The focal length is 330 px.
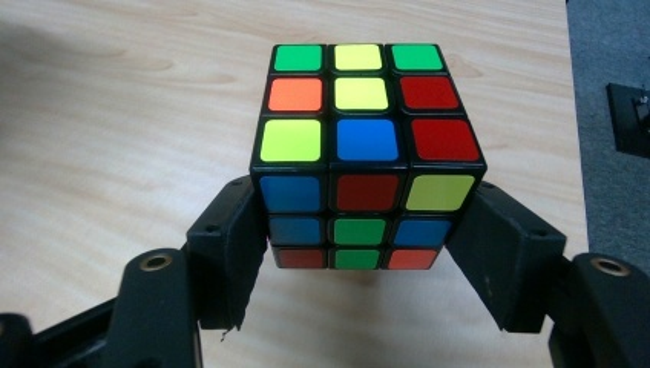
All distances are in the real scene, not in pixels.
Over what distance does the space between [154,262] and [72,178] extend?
6.45 inches

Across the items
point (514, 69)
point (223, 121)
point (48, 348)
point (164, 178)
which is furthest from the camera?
point (514, 69)

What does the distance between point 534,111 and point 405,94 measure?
0.594ft

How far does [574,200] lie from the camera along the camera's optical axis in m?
0.180

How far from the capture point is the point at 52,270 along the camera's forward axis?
0.158 meters

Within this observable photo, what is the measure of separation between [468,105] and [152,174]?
200 mm

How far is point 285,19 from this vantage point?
0.887ft

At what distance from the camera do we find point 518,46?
25.2 centimetres

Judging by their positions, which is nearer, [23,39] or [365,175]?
[365,175]

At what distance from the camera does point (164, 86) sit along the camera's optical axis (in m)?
0.227

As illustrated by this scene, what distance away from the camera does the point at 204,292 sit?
2.70 inches

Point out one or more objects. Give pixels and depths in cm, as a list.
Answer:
- puzzle cube (367, 144): 7.3 cm

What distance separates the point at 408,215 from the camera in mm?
82

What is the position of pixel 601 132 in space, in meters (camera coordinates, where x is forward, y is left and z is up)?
(1.090, -0.915, 0.168)

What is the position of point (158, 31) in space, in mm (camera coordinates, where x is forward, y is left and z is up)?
(261, 131, 120)

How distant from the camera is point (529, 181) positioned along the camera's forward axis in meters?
0.186

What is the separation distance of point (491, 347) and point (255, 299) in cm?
10.5
